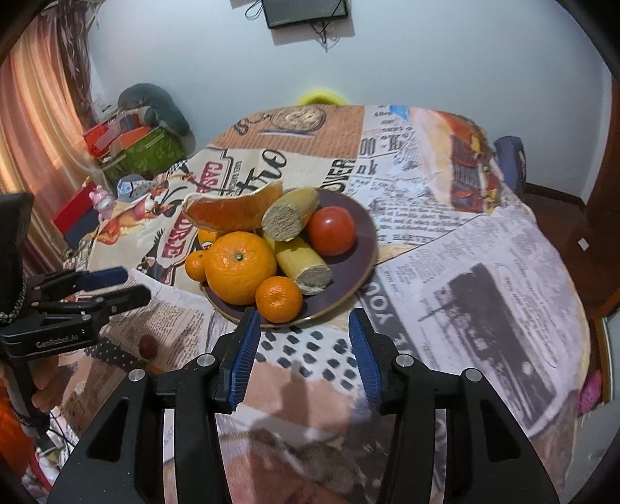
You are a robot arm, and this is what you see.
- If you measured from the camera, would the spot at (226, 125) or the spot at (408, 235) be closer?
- The spot at (408, 235).
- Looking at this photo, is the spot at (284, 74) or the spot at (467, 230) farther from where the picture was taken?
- The spot at (284, 74).
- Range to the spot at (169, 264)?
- Approx. 11.4 in.
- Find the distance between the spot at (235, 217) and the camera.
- Approx. 8.3 in.
